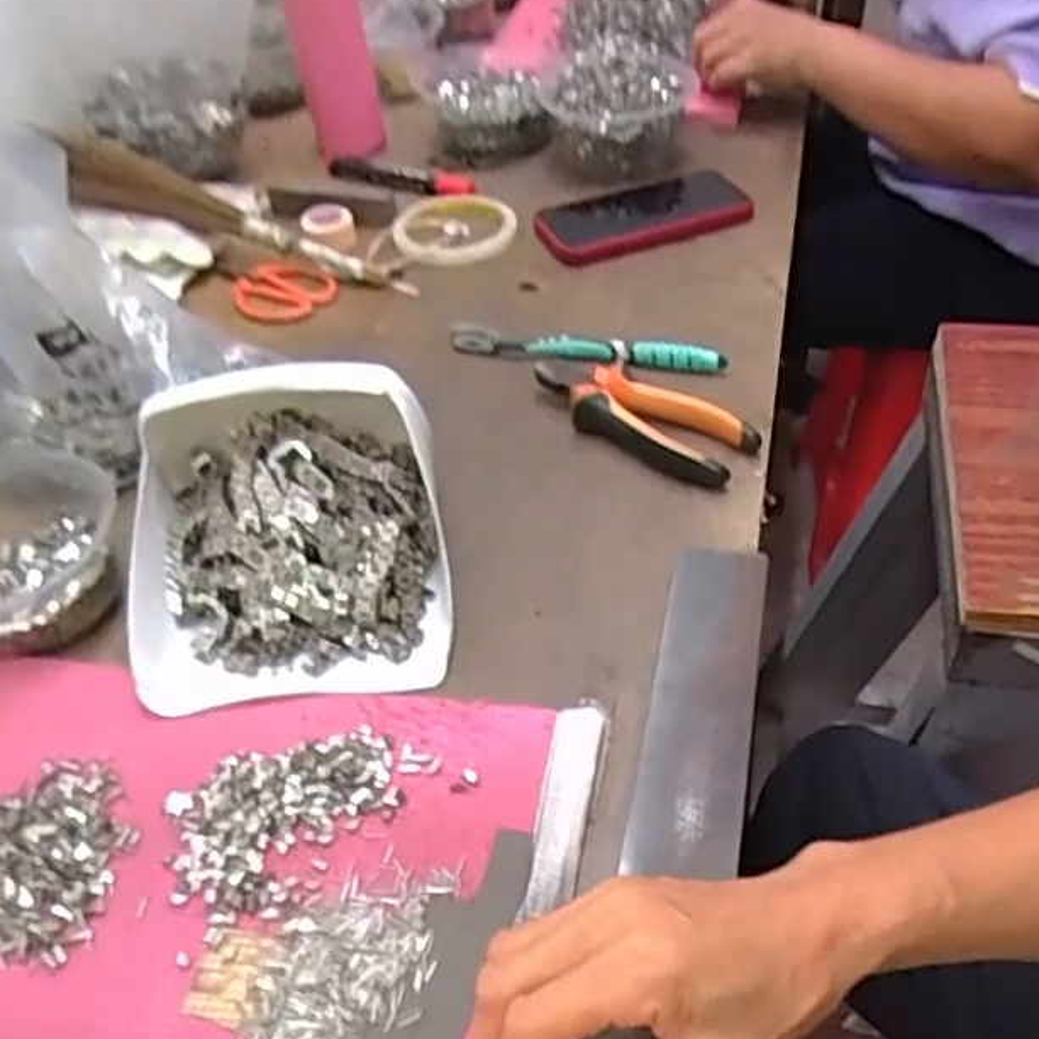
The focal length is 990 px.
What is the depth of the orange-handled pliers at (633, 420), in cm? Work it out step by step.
Edges: (540, 363), (747, 456)
Physical size across the view ≈ 14.0 cm
Size in the image = √((747 − 540)² + (456 − 363)²) = 227 px
Depth = focal length × physical size / size in the image = 990 × 14.0 / 227 = 61.1 cm
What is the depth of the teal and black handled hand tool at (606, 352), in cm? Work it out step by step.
Edges: (452, 338), (728, 362)
Physical size across the view ≈ 18.7 cm
Size in the image = √((728 − 452)² + (362 − 338)²) = 277 px
Depth = focal length × physical size / size in the image = 990 × 18.7 / 277 = 66.8 cm
